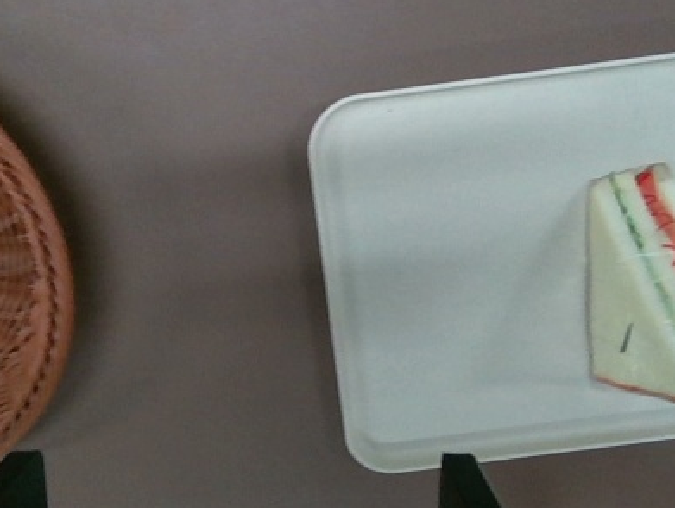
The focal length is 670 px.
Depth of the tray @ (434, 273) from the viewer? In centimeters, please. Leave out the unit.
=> 44.7
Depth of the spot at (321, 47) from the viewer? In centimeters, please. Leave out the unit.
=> 40.0
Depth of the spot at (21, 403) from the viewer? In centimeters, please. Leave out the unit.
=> 39.6
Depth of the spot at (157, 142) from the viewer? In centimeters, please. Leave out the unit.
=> 41.1
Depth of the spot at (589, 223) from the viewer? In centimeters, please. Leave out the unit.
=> 43.9
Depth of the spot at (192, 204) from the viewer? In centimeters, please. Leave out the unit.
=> 42.4
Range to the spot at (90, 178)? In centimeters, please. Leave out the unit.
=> 41.4
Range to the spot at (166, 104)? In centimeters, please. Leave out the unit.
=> 40.4
